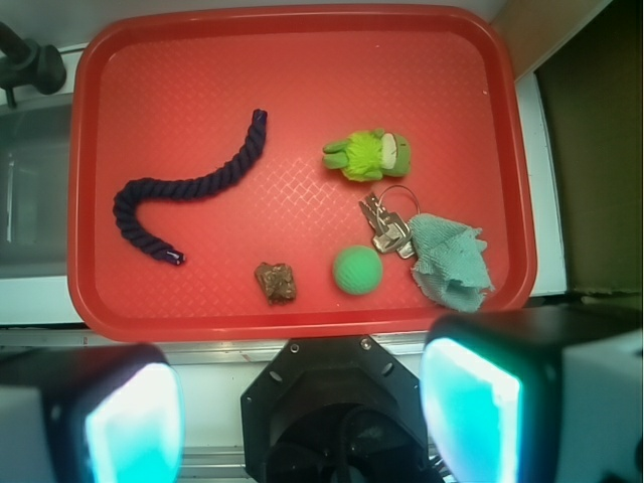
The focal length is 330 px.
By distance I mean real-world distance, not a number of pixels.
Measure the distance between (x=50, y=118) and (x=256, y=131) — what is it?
0.230 meters

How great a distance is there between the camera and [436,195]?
301 millimetres

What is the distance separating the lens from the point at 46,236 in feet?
1.054

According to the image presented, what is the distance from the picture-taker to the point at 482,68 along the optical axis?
0.311 m

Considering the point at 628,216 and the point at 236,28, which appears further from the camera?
the point at 236,28

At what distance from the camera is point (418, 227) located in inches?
10.84

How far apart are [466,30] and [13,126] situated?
1.580ft

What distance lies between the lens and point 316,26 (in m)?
0.310

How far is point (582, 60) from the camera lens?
0.259 metres

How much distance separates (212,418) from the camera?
11.21 inches

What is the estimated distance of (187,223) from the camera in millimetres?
296

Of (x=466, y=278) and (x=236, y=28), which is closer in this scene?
(x=466, y=278)

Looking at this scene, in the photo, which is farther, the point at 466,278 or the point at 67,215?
the point at 67,215

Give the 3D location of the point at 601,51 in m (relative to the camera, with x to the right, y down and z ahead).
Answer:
(0.240, -0.158, 0.235)

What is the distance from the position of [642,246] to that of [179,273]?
1.221 feet

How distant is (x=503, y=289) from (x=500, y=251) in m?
0.035

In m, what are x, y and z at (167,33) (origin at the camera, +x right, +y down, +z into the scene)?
(-0.135, -0.208, 0.310)

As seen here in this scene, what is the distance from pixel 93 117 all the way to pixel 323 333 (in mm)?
293

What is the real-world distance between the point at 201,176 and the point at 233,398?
0.200m

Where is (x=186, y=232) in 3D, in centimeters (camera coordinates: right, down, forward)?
(-10.7, -1.2, 29.5)

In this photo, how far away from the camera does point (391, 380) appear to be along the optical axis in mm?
259
